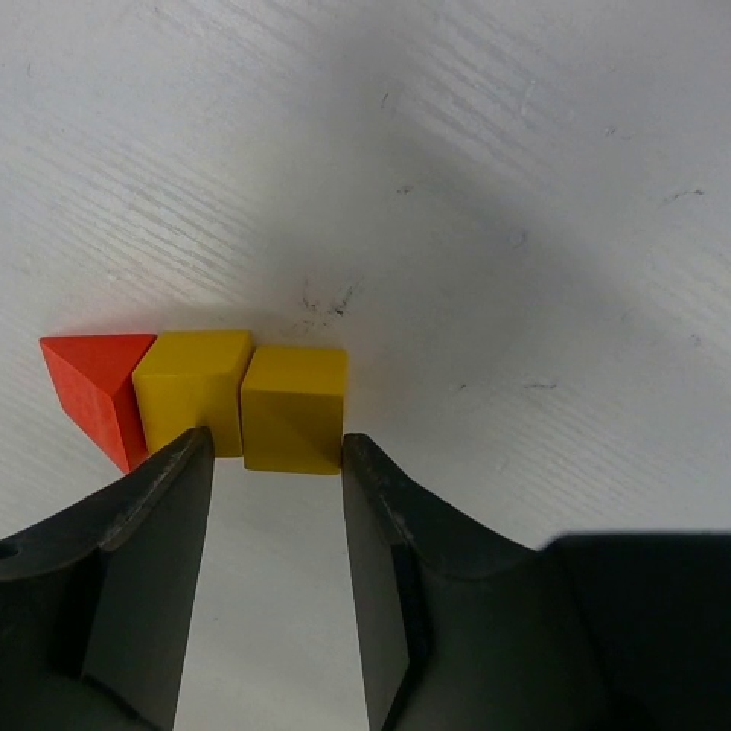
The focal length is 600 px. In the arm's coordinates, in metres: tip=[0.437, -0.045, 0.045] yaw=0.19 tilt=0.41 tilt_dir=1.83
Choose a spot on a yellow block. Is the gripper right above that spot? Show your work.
Yellow block: at (194, 389)
Going straight down, the gripper lands at: (276, 442)
Gap right in the image ≈ -0.018 m
Gap up in the image ≈ 0.016 m
Image right, in the arm's axes = (cos(yaw), sin(yaw)) = (cos(0.19), sin(0.19)) = (0.982, 0.189)
Image up, in the arm's axes = (-sin(yaw), cos(yaw)) = (-0.189, 0.982)
Move = gap right * image right + gap up * image up = -0.018 * (0.982, 0.189) + 0.016 * (-0.189, 0.982) = (-0.021, 0.012) m
New position = tip + move = (0.437, -0.045) + (-0.021, 0.012) = (0.416, -0.033) m
Length of the move = sqrt((-0.021)^2 + 0.012^2) = 0.024 m
Lined up (within 0.02 m)? 0.024 >= 0.02, so no
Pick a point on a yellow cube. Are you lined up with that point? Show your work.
Yellow cube: at (294, 405)
Going straight down, the gripper lands at: (276, 442)
Gap right in the image ≈ 0.006 m
Gap up in the image ≈ 0.013 m
Image right, in the arm's axes = (cos(yaw), sin(yaw)) = (cos(0.19), sin(0.19)) = (0.982, 0.189)
Image up, in the arm's axes = (-sin(yaw), cos(yaw)) = (-0.189, 0.982)
Move = gap right * image right + gap up * image up = 0.006 * (0.982, 0.189) + 0.013 * (-0.189, 0.982) = (0.003, 0.014) m
New position = tip + move = (0.437, -0.045) + (0.003, 0.014) = (0.440, -0.031) m
Length of the move = sqrt(0.003^2 + 0.014^2) = 0.014 m
Lined up (within 0.02 m)? 0.014 < 0.02, so yes
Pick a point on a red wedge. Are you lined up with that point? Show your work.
Red wedge: at (99, 389)
Going straight down, the gripper lands at: (276, 442)
Gap right in the image ≈ -0.042 m
Gap up in the image ≈ 0.015 m
Image right, in the arm's axes = (cos(yaw), sin(yaw)) = (cos(0.19), sin(0.19)) = (0.982, 0.189)
Image up, in the arm's axes = (-sin(yaw), cos(yaw)) = (-0.189, 0.982)
Move = gap right * image right + gap up * image up = -0.042 * (0.982, 0.189) + 0.015 * (-0.189, 0.982) = (-0.044, 0.007) m
New position = tip + move = (0.437, -0.045) + (-0.044, 0.007) = (0.393, -0.038) m
Length of the move = sqrt((-0.044)^2 + 0.007^2) = 0.045 m
Lined up (within 0.02 m)? 0.045 >= 0.02, so no
